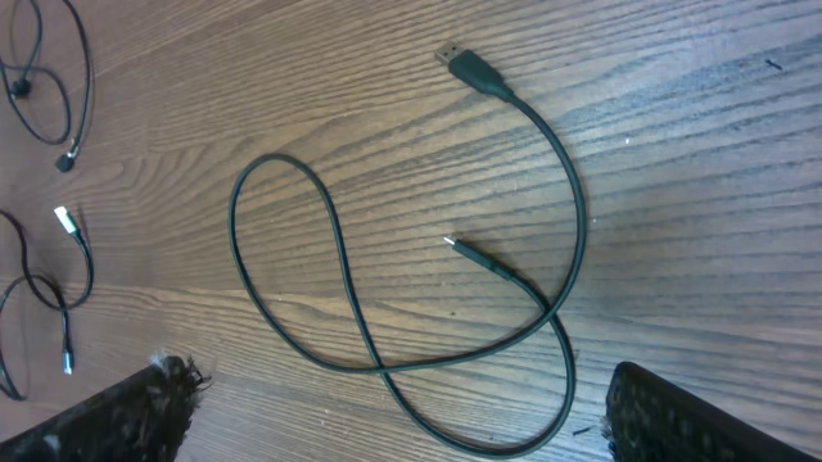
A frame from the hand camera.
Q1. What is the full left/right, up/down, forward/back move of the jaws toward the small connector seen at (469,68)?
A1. Roughly 0.032 m right, 0.057 m up and 0.165 m forward.

